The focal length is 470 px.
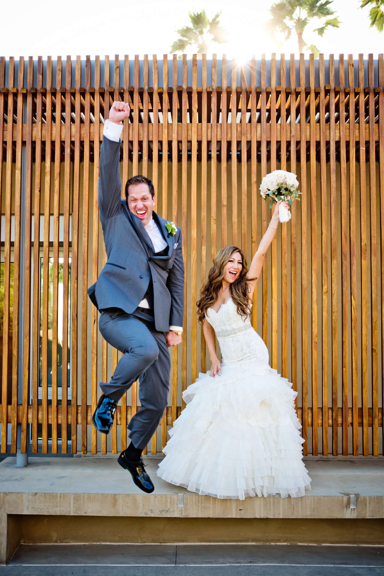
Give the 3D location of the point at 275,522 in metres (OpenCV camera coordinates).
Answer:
(0.72, 2.03, 4.05)

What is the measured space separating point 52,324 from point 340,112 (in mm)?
3757

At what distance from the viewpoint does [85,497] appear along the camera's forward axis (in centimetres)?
382

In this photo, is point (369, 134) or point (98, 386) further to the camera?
point (98, 386)

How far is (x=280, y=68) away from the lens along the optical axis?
184 inches

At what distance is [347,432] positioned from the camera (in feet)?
15.3

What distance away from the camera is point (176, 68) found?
4594 millimetres

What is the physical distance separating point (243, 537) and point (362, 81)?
4.39 m

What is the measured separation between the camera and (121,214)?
9.78 ft

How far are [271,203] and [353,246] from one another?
1.16m

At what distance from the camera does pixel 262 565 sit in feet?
12.0

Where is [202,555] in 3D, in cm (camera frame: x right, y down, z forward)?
(8, 218, 381)

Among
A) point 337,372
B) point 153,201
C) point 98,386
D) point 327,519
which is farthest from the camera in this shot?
point 98,386

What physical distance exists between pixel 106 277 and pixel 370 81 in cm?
350

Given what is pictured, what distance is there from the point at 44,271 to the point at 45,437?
1.62 metres

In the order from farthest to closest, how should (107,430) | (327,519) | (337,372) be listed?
(337,372) > (327,519) > (107,430)

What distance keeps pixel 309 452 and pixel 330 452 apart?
12.0 inches

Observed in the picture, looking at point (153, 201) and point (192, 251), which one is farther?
point (192, 251)

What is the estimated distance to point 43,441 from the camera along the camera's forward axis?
14.8 ft

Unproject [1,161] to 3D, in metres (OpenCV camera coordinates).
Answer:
(-1.94, -1.29, 4.77)

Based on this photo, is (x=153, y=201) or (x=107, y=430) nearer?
(x=107, y=430)

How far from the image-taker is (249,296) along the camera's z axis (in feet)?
14.1

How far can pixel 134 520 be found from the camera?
4.08m
